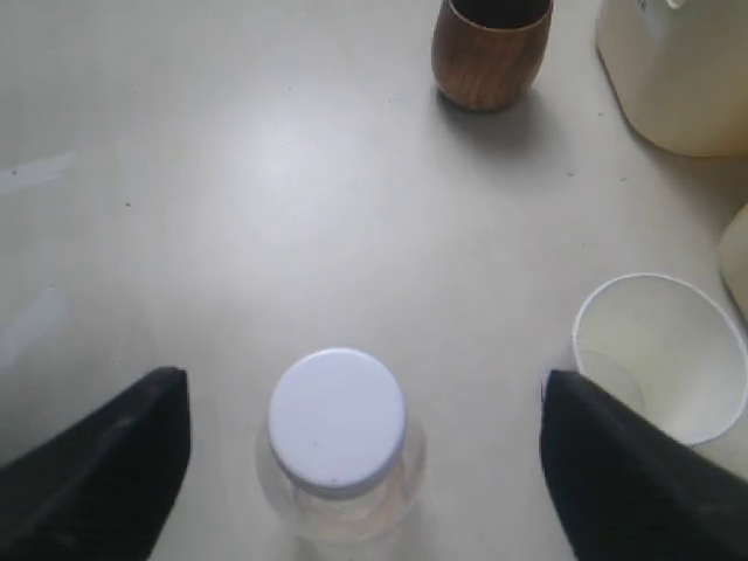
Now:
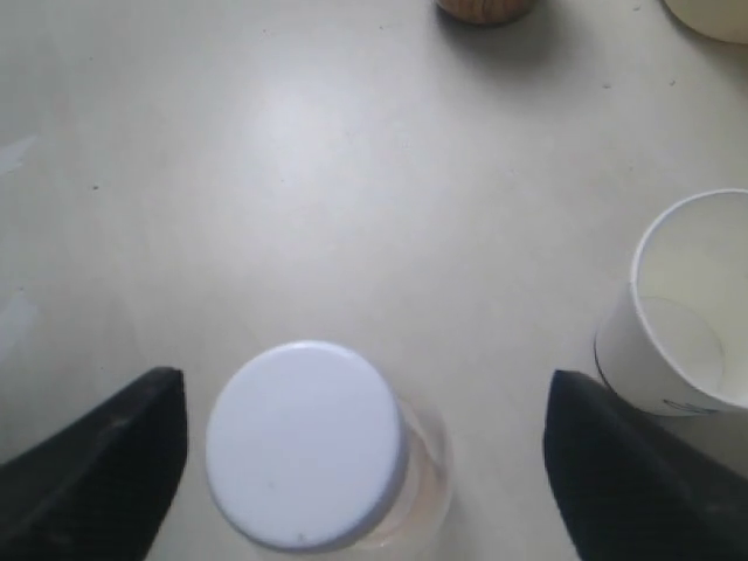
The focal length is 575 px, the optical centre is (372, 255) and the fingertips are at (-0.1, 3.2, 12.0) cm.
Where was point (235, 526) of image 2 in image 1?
[288, 470]
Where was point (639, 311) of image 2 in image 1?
[578, 361]
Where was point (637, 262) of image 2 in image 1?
[579, 321]
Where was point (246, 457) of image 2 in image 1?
[298, 424]
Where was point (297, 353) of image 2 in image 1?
[334, 356]
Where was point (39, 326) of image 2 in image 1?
[64, 322]
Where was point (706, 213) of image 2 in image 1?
[636, 290]
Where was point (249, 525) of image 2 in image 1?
[299, 469]
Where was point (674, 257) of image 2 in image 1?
[610, 321]
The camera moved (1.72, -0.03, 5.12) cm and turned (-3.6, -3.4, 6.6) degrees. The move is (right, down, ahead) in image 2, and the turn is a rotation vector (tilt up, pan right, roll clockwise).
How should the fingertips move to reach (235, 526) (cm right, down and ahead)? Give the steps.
Same point in image 1: (288, 470)
Lens distortion: small
Corrected for the turn = (288, 470) rotated by (3.6, 3.4, -6.6) degrees = (346, 435)
Shift in x = 346 - 235 = 111 px
Pixels from centre = 346 - 372 = -26 px
Depth = (focal length * move right - pixels from centre * move ahead) / shift = (575 * 1.72 - (-26) * 5.12) / 111 = (989 - (-133.12)) / 111 = 1122.12 / 111 = 10.1 cm
Right of the camera = (x - centre x) * depth / focal length = (235 - 372) * 10.1 / 575 = -2.4 cm
Down from the camera = (y - centre y) * depth / focal length = (526 - 255) * 10.1 / 575 = 4.8 cm
From the fingertips = (right, down, depth) - fingertips = (-2.4, 4.8, 10.1) - (-0.1, 3.2, 12.0) = (-2.3, 1.6, -1.9) cm
Between the fingers? maybe
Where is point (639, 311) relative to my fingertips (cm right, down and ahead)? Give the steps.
Same point in image 1: (578, 361)
Lens distortion: small, but the shift is too small to rely on once the turn is undone
Estimated depth ~ 18.8 cm
Right of the camera = (x - centre x) * depth / focal length = (639 - 372) * 18.8 / 575 = 8.7 cm
Down from the camera = (y - centre y) * depth / focal length = (311 - 255) * 18.8 / 575 = 1.8 cm
From the fingertips = (right, down, depth) - fingertips = (8.7, 1.8, 18.8) - (-0.1, 3.2, 12.0) = (8.8, -1.4, 6.8) cm
Between the fingers? no
